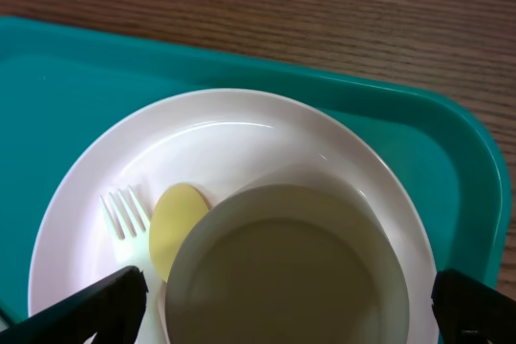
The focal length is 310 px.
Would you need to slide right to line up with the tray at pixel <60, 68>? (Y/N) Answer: N
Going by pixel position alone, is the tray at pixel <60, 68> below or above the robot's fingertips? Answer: The tray at pixel <60, 68> appears above the robot's fingertips in the shot.
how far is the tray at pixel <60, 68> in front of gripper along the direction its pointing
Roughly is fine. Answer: 11 centimeters along the approach axis.
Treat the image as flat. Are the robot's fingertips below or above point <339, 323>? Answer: The robot's fingertips appear above point <339, 323> in the image.
